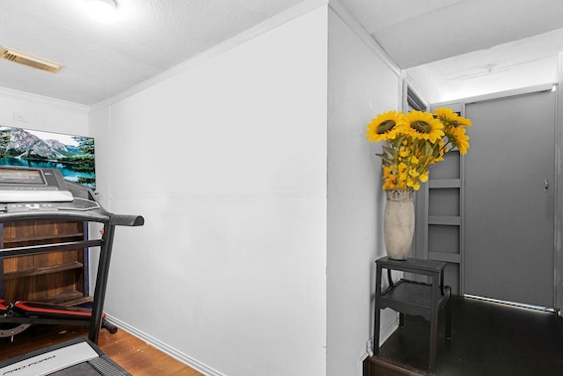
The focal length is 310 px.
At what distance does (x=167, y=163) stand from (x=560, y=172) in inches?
145

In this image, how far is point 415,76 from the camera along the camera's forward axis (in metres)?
3.24

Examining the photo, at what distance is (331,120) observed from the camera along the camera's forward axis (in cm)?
178

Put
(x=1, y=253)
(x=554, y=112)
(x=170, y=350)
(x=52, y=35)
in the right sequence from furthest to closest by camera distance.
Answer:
(x=554, y=112) → (x=170, y=350) → (x=52, y=35) → (x=1, y=253)

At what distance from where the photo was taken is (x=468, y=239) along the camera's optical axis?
359 centimetres

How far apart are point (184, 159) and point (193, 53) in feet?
2.69

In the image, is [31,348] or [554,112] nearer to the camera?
[31,348]

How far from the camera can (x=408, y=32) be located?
217 centimetres

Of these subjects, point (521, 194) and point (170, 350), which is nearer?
point (170, 350)

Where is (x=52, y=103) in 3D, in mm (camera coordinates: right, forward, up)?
(-2548, 3380, 934)

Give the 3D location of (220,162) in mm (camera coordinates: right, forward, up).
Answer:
(-450, 2272, 188)

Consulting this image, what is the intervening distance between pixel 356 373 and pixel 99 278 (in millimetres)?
1795

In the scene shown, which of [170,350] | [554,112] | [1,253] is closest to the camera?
[1,253]

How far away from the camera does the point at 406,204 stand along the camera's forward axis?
216cm

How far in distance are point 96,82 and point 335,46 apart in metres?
2.37

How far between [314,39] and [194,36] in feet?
2.94

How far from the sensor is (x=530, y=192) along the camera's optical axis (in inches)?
130

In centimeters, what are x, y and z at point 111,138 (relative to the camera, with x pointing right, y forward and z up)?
(-184, 331, 54)

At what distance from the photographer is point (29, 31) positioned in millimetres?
2047

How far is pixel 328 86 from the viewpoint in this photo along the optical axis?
5.77ft

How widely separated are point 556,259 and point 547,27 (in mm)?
2227

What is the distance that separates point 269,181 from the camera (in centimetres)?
199

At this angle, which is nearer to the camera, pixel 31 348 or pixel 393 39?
pixel 393 39
